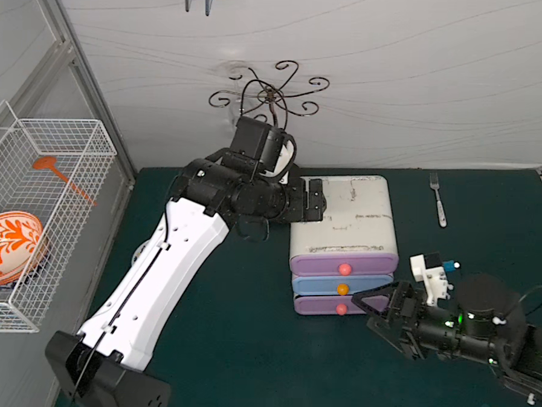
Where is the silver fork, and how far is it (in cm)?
(432, 178), 121.8 cm
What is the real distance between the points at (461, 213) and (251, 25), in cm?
68.0
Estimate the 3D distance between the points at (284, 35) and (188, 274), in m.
0.646
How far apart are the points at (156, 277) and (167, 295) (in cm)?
2.3
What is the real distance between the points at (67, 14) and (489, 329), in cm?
97.9
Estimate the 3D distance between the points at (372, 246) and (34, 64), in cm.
74.9
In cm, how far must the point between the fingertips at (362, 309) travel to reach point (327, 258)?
14.8
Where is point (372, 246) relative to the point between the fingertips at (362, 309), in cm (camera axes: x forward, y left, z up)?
12.2, -2.9, 8.7
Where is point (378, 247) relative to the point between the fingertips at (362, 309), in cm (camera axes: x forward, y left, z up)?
12.2, -4.0, 8.5
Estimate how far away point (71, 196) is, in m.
0.679
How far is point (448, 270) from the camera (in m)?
0.659
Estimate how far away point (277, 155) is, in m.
0.594
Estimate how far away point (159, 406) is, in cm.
47.7
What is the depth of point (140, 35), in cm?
94.4
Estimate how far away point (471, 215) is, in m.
1.138
